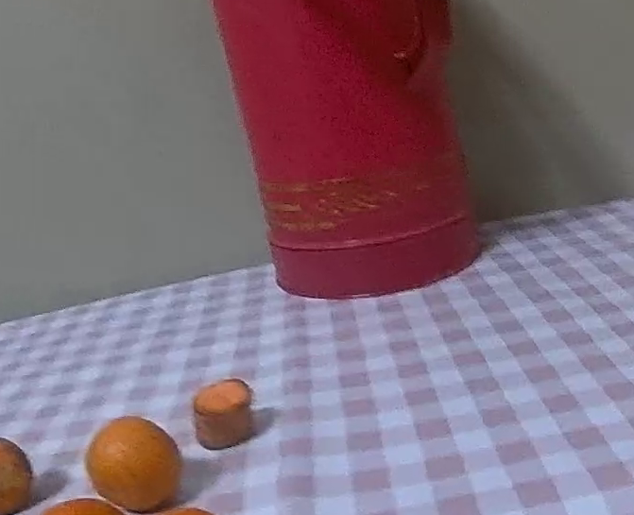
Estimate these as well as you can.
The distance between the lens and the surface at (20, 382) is 44 cm.
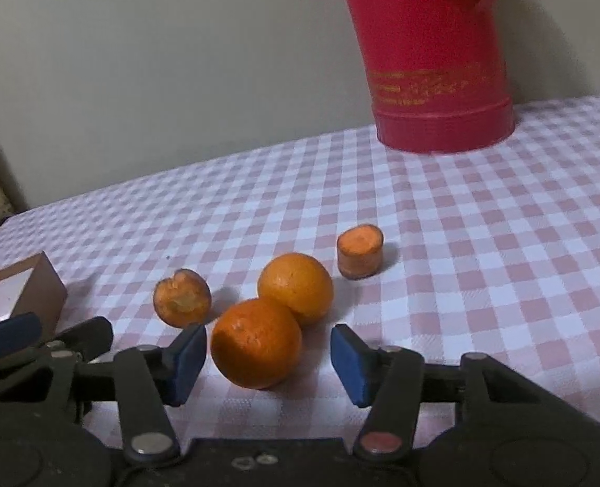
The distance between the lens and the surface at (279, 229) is 30 cm.
